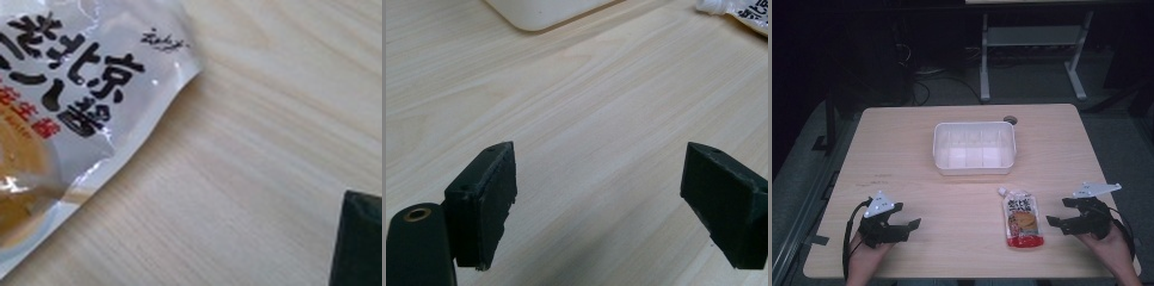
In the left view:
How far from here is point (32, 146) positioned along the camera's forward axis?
0.145 metres

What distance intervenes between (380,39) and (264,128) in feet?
0.189

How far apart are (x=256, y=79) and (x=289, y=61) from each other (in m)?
0.015

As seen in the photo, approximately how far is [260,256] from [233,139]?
0.041 m

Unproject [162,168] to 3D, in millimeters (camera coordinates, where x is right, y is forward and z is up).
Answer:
(-10, 158, -8)

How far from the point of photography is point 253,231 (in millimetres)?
148

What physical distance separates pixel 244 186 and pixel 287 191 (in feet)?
0.042

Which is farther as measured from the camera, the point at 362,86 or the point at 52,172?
the point at 362,86

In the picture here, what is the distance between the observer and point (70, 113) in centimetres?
16.0

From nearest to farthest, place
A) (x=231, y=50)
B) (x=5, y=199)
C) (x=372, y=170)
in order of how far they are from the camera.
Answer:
1. (x=5, y=199)
2. (x=372, y=170)
3. (x=231, y=50)

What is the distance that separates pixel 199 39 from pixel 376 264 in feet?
0.401

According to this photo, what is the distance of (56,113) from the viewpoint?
0.519 ft

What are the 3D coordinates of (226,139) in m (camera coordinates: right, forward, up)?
(0.011, 0.165, 0.001)

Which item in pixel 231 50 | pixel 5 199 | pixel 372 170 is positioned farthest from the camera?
pixel 231 50

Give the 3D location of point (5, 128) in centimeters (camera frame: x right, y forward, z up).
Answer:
(-5.8, 14.6, 0.5)

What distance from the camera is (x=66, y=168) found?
0.480 ft

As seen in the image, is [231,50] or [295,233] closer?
[295,233]

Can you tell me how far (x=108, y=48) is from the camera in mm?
176

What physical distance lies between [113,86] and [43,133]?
0.101 ft

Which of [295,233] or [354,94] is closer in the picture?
[295,233]

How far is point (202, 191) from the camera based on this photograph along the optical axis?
15.4 cm

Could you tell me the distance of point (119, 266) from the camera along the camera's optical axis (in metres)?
0.140

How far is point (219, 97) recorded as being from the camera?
0.572 feet
